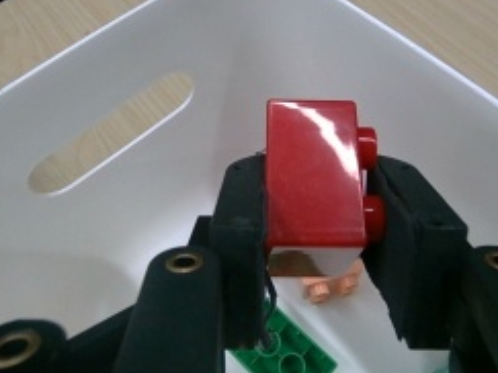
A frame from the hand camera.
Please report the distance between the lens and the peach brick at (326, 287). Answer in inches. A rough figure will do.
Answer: 10 inches
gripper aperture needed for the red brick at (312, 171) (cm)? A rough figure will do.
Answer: 2 centimetres
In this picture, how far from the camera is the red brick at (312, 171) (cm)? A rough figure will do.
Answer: 9 centimetres
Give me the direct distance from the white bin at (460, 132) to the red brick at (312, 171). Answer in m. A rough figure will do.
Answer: 0.08 metres
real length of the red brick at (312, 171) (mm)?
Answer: 40 millimetres
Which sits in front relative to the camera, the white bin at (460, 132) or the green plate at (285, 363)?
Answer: the white bin
